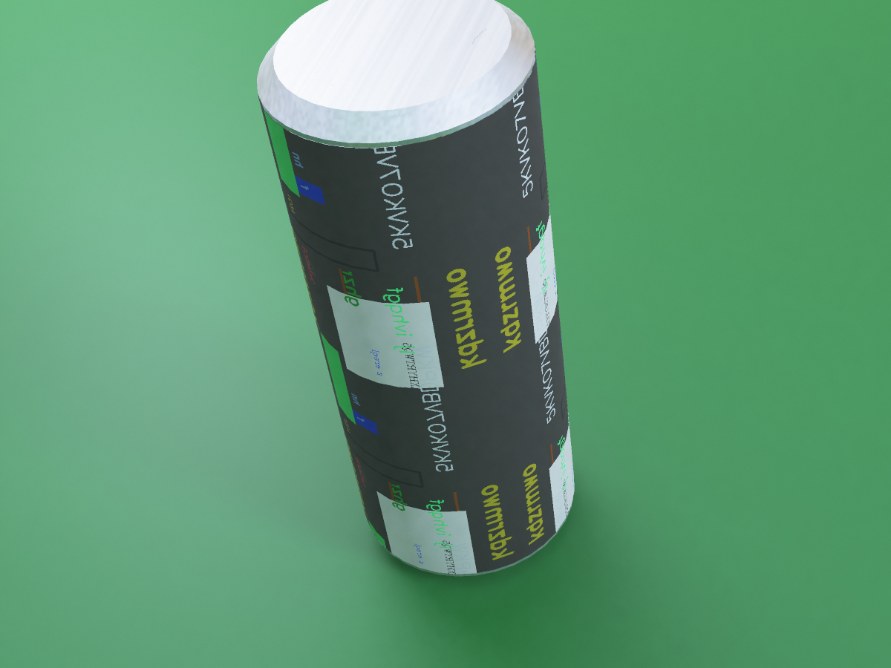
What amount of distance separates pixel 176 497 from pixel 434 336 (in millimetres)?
120

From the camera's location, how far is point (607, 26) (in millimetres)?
503

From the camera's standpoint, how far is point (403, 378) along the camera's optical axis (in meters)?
0.28

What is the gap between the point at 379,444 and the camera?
30.1 centimetres

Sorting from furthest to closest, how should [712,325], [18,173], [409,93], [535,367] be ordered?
[18,173] → [712,325] → [535,367] → [409,93]

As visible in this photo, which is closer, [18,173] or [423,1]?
[423,1]

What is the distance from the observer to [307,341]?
0.40 m

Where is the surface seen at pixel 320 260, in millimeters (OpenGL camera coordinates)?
(-25, 14, -269)

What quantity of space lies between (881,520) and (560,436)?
8.1 centimetres

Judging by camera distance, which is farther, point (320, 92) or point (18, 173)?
point (18, 173)

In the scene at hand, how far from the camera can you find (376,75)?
0.25 metres

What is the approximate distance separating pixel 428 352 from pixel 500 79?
0.06 meters

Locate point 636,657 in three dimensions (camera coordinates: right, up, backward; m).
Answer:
(0.043, -0.073, -0.309)

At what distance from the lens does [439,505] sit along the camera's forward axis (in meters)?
0.31

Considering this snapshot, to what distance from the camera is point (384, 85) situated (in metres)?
0.25

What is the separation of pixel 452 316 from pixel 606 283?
140 mm

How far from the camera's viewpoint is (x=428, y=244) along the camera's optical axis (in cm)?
25.6
